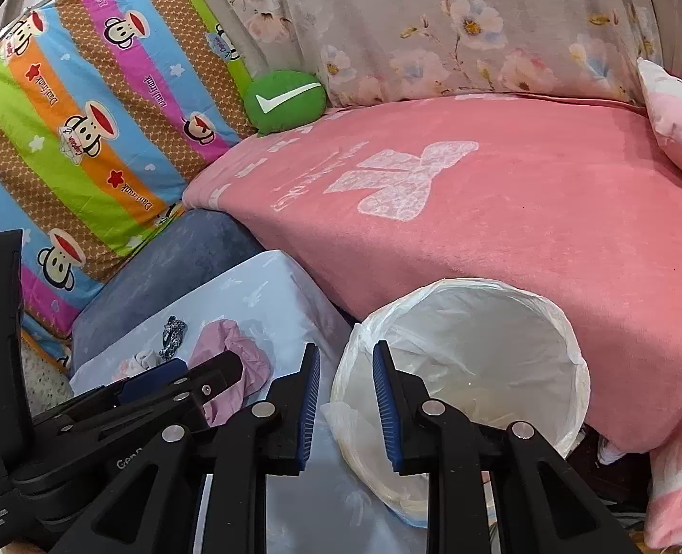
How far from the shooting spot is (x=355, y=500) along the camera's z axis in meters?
0.203

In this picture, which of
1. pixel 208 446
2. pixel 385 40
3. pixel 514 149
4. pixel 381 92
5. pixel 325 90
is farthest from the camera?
pixel 325 90

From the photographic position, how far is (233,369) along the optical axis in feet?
0.493

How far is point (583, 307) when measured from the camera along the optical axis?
0.720 feet

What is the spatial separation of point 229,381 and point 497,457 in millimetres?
134

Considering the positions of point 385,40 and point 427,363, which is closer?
point 427,363

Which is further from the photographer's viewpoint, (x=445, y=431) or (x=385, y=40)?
(x=385, y=40)

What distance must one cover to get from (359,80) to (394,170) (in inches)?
27.42

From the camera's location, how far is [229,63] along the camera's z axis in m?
0.970

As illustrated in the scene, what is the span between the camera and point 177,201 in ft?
3.443

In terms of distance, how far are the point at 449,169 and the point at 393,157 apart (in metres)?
0.145

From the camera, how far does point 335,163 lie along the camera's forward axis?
0.635 meters

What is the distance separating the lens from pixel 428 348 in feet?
1.197

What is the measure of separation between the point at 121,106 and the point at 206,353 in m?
1.006

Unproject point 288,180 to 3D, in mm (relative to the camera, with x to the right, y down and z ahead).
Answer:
(-121, -221, 652)

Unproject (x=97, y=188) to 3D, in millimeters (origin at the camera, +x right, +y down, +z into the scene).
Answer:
(-854, -314, 742)

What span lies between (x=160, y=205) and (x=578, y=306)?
124.3 centimetres

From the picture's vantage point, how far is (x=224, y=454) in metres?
0.061

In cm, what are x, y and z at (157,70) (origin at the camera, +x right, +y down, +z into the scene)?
(-69.5, -78.3, 75.4)

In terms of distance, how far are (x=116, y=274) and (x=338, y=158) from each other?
0.925m

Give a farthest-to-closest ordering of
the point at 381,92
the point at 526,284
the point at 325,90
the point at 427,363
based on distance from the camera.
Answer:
the point at 325,90
the point at 381,92
the point at 427,363
the point at 526,284

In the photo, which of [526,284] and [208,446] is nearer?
[208,446]

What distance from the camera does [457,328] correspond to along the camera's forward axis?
36.0 centimetres
